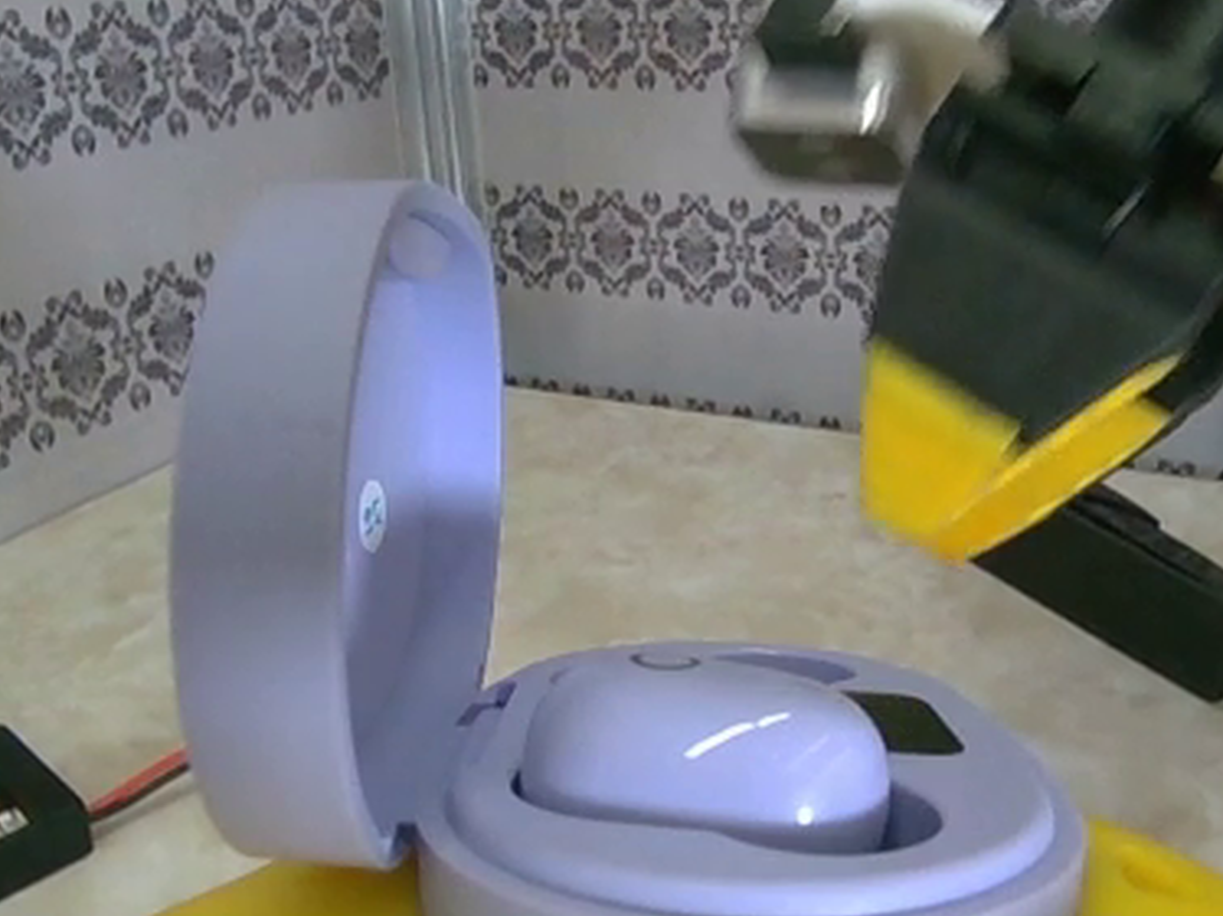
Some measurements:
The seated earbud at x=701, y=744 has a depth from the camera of 0.078m.
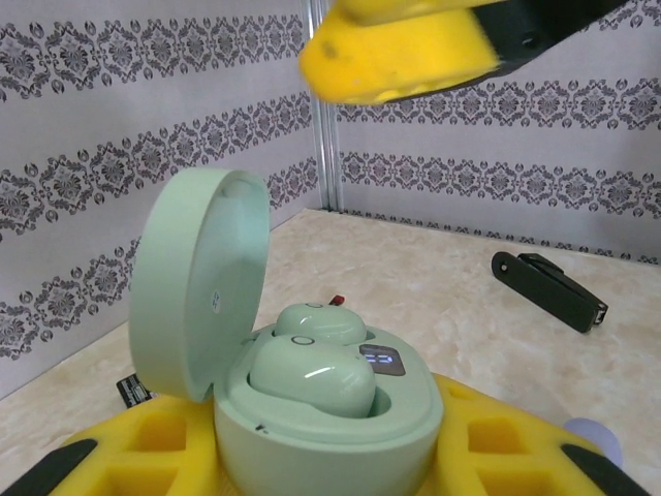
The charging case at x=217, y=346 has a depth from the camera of 0.074m.
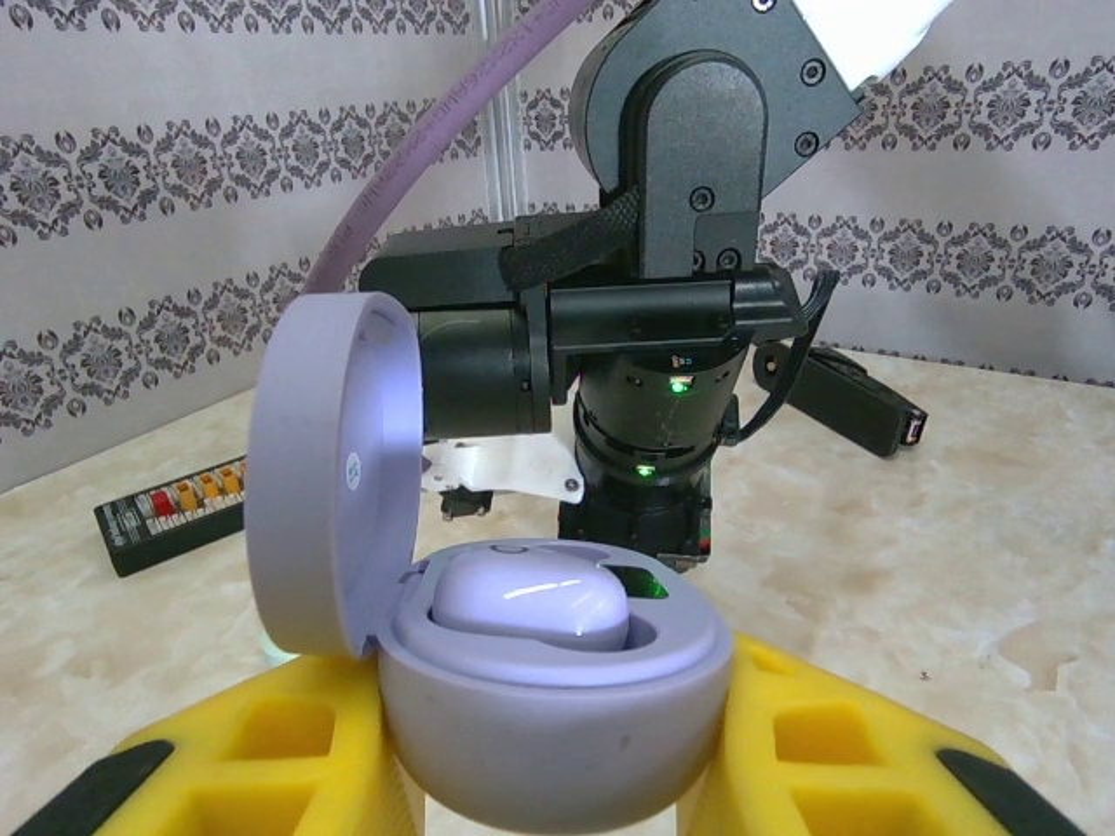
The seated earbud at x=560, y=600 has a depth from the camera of 0.069m.
